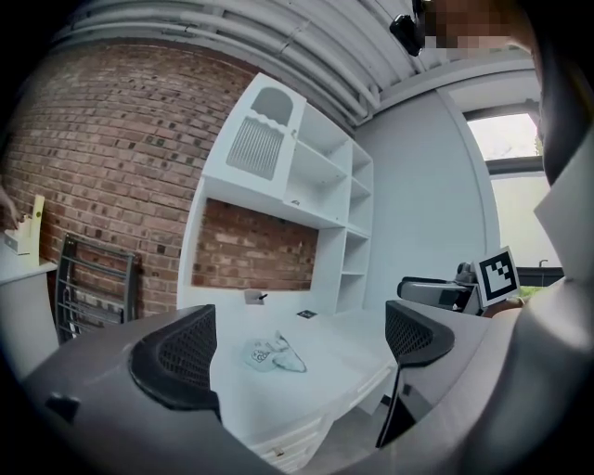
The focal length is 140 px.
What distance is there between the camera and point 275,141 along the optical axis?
1.683 ft

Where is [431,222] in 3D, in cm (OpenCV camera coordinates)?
(85.1, -9.0, 72.4)

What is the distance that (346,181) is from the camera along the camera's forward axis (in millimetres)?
798

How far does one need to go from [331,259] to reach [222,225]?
2.076 ft

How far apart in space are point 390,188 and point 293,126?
89.1cm

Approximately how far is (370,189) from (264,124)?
2.751 ft

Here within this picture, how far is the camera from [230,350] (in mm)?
317

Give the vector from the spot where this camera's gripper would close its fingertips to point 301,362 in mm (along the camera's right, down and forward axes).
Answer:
(-8, 284, 189)

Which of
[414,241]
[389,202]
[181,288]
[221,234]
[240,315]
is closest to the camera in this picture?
[181,288]

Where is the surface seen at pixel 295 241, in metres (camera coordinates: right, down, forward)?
(-0.037, 0.039, 0.945)

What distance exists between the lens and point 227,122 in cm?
39.7

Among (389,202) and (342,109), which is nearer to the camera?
(389,202)

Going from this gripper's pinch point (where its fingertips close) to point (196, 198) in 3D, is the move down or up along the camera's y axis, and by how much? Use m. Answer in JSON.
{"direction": "up", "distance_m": 0.169}

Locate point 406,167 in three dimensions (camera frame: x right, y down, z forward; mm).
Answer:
(846, -554, 913)

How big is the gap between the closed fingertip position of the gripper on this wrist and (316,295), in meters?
0.798

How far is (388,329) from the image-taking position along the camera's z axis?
0.095 meters

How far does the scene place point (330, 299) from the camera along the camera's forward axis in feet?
2.424

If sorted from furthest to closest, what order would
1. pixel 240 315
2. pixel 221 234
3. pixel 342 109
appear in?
pixel 342 109 > pixel 221 234 > pixel 240 315

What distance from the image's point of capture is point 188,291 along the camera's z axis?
0.490 m

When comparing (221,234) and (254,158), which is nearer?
(254,158)

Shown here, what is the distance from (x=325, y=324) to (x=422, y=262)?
0.719m

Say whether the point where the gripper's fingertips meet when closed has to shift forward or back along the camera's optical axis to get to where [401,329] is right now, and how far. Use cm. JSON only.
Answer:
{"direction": "back", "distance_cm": 3.3}

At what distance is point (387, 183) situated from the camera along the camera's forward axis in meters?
1.032

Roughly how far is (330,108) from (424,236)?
1520 millimetres

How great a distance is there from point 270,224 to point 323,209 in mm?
357

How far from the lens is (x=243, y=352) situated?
0.977ft

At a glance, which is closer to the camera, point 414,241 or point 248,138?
point 248,138
